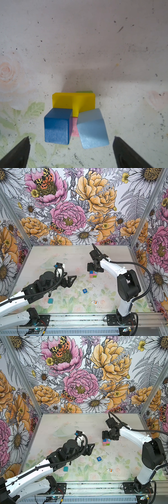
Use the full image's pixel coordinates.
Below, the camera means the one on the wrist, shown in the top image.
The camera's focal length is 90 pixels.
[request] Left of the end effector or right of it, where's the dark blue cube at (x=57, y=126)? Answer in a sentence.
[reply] To center on the dark blue cube at (x=57, y=126), the arm must translate left.
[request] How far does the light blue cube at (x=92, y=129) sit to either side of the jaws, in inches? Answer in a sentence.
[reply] To line the gripper up with the light blue cube at (x=92, y=129), it needs to move 0.9 inches right.
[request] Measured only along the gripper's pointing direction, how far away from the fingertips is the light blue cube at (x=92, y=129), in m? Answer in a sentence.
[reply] Along the gripper's pointing direction, the light blue cube at (x=92, y=129) lies ahead of the fingertips by 0.009 metres.
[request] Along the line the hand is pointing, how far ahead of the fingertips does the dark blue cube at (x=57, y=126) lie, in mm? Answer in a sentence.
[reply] To be level with the dark blue cube at (x=57, y=126), the gripper must still advance 15 millimetres.
